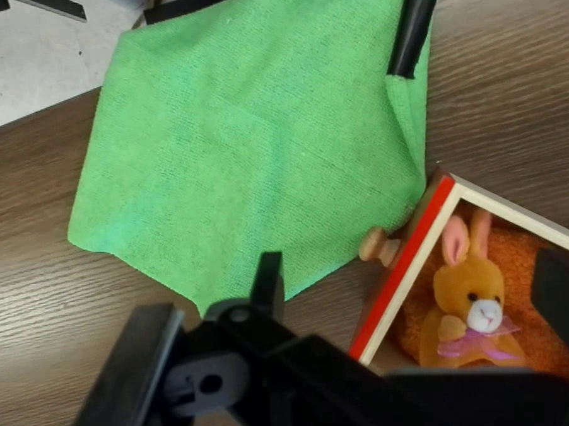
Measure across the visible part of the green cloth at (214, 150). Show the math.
Actual span: about 23.5 cm
Endpoints: (87, 150), (424, 150)
Span in the image = 424 - 87 = 337 px
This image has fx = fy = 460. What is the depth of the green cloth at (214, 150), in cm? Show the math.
Distance from the camera = focal length * actual span / span in the image = 460 * 23.5 / 337 = 32.1 cm
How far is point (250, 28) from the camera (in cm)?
30.1
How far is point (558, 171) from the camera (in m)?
0.301
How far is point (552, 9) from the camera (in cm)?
28.2
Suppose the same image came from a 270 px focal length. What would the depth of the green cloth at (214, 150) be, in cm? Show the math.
Distance from the camera = focal length * actual span / span in the image = 270 * 23.5 / 337 = 18.8 cm
